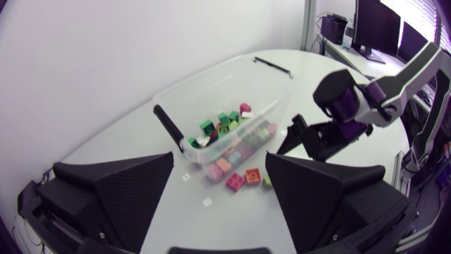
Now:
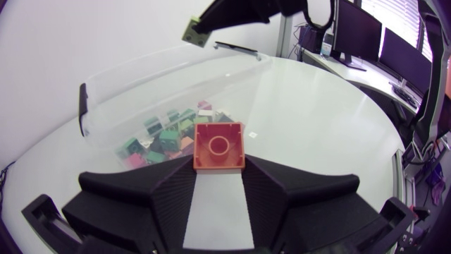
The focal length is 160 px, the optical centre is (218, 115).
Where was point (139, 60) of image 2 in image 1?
[195, 78]
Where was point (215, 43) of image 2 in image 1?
[255, 58]
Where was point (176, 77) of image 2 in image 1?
[223, 88]
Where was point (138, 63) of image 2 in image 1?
[194, 81]
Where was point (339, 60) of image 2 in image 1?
[359, 51]
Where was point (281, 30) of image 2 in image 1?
[305, 24]
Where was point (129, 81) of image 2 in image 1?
[187, 95]
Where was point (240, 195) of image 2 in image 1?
hidden
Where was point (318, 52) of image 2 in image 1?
[340, 43]
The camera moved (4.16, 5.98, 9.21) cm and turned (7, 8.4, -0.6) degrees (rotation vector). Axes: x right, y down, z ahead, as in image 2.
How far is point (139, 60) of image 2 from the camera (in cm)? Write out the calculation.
Match in image 1: (195, 78)
Lens distortion: too large to triangulate
Depth ≈ 25.8 cm
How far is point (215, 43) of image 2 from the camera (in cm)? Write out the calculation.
Match in image 1: (255, 58)
Lens distortion: too large to triangulate
Depth ≈ 31.4 cm
